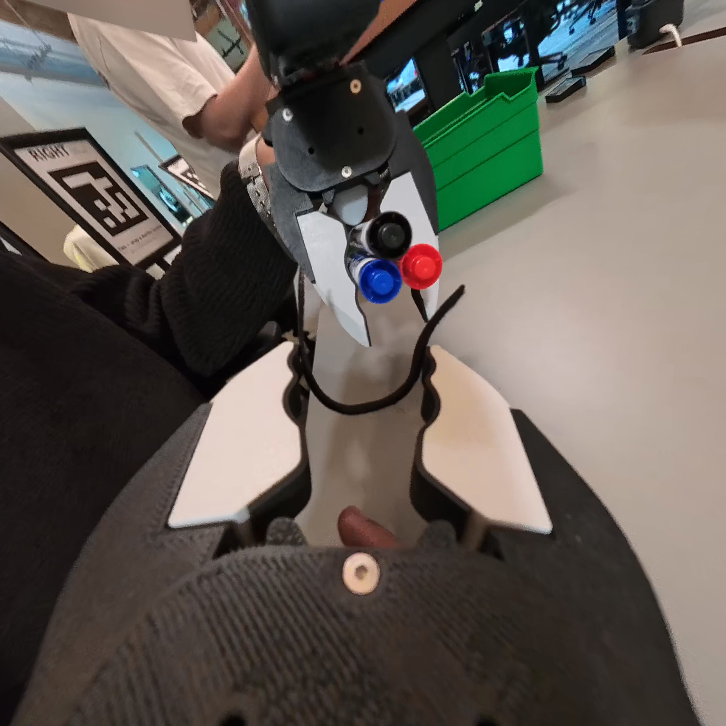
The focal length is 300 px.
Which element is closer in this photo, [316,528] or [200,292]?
[316,528]

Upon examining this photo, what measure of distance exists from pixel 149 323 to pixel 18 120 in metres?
4.37

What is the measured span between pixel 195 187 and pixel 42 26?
13.129 feet

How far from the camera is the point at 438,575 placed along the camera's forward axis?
0.165ft

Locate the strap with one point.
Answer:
(353, 409)

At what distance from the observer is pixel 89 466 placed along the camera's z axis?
224mm

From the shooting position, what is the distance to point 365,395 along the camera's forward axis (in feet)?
0.90

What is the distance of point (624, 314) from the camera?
7.40 inches

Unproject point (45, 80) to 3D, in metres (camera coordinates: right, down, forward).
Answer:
(-3.329, -2.968, 3.198)

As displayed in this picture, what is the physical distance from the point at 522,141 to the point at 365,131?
0.897ft

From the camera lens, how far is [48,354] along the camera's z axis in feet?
0.80

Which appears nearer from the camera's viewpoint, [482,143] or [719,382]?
[719,382]

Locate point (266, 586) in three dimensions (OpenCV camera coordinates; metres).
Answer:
(-0.015, 0.036, 0.049)

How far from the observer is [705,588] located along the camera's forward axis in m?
0.10

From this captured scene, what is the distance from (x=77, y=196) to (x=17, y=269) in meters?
0.62

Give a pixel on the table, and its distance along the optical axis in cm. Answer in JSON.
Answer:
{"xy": [589, 314], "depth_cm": 20.2}

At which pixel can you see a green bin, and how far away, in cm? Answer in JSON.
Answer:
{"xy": [487, 157], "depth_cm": 35.5}

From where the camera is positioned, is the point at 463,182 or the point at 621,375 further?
the point at 463,182

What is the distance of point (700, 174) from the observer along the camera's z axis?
230 millimetres

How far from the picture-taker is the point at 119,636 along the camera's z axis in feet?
0.15
